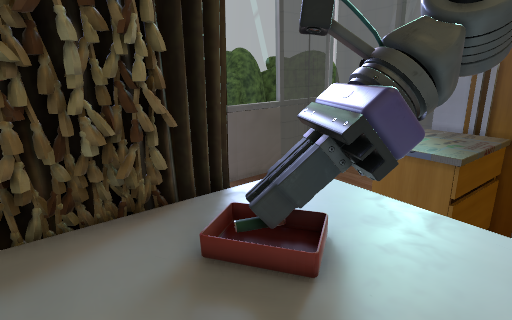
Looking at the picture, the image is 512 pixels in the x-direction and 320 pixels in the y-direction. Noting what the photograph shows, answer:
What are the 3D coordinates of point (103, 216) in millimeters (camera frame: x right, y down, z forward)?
(-169, 63, 328)

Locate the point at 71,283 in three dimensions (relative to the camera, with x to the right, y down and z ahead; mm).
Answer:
(-142, 95, 227)

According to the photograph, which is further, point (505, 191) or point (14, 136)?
point (505, 191)

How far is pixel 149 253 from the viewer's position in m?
0.26

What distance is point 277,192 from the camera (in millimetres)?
235

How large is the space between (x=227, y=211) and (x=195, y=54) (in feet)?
0.63

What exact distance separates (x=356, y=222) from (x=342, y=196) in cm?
6.7

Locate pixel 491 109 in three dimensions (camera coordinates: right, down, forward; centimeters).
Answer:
(120.6, -25.9, 151.6)

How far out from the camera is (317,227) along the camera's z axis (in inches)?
11.20

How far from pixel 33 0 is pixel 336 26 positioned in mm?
240

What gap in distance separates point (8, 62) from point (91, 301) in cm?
20.2

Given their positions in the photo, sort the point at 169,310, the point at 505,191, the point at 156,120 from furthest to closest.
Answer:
the point at 505,191, the point at 156,120, the point at 169,310

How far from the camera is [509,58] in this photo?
55.95 inches

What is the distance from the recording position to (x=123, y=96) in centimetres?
30.1

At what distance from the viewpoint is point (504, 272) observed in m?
0.22

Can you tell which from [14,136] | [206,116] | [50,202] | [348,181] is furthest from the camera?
[348,181]

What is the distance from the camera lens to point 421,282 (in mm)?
216

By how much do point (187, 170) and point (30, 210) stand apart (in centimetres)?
16.8

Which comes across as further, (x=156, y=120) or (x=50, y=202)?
(x=156, y=120)

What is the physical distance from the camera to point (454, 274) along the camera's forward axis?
22.3 cm

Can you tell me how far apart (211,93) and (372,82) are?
0.22m

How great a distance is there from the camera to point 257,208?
0.771 ft

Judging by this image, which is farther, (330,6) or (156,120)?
(156,120)
